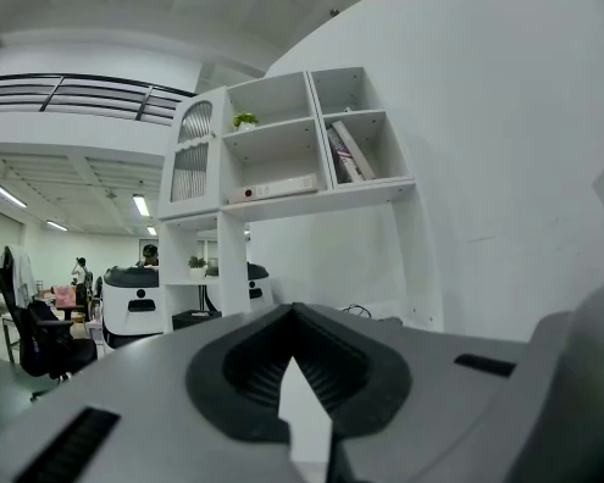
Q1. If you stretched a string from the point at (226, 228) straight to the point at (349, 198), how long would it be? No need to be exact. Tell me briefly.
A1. Just about 0.47 m.

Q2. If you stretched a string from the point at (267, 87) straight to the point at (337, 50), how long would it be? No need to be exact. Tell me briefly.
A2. Just about 1.04 m.

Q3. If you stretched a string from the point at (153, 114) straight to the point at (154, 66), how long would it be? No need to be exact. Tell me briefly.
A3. Just about 1.42 m.

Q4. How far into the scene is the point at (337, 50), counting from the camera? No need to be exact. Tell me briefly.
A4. 1.08 m.

